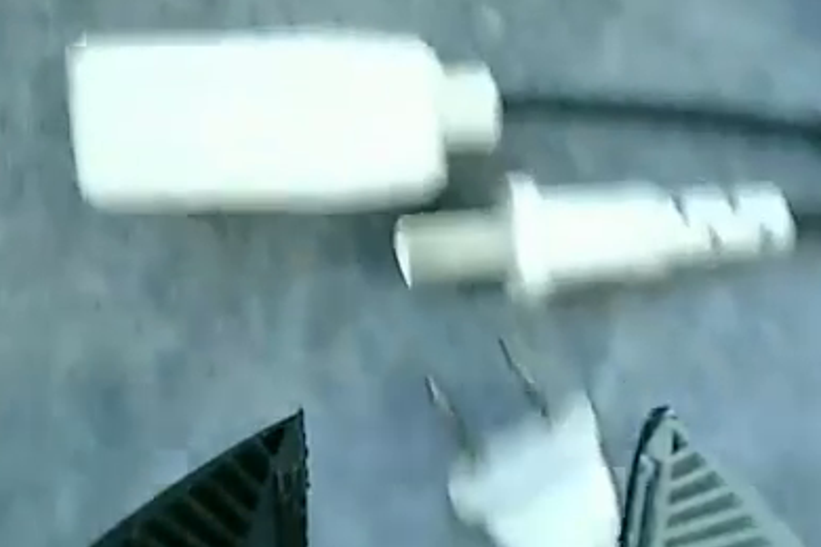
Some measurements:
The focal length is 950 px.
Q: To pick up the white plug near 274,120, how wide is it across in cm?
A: 2.2 cm
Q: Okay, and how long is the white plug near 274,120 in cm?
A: 5.5 cm
